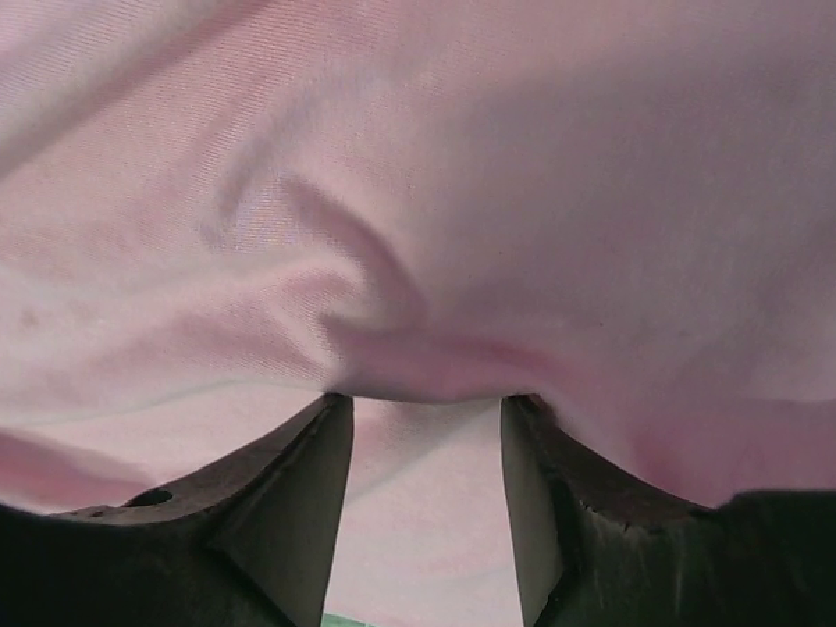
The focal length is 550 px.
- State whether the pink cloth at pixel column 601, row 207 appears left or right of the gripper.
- Right
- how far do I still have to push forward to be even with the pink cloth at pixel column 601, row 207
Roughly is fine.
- Around 1 centimetre
